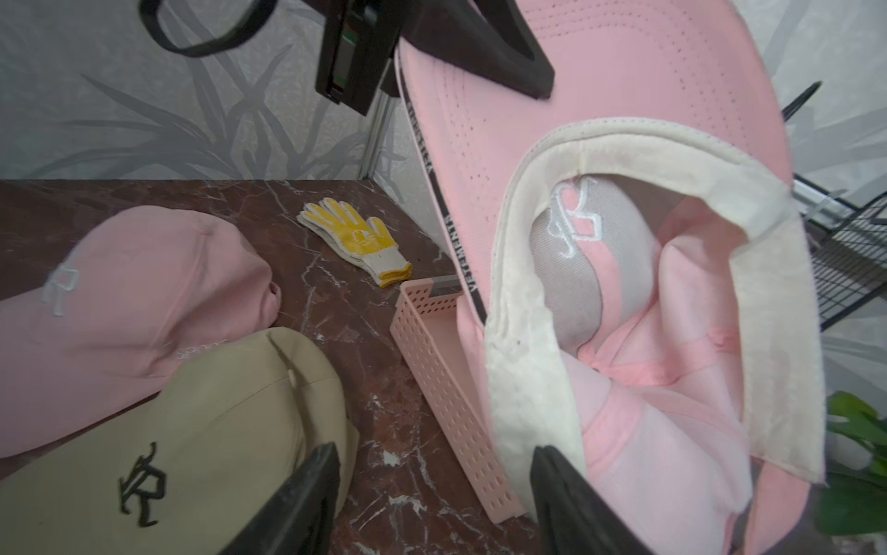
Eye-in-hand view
In the gripper frame, the vertical correction needed to align with the baseball cap at pixel (624, 144) is 7.4 cm up.
Lining my fingers up with the baseball cap at pixel (624, 144) takes a sideways move of 9.8 cm to the right.
The forward distance from the fingertips along the gripper's pointing direction to the baseball cap at pixel (624, 144) is 11.2 cm.
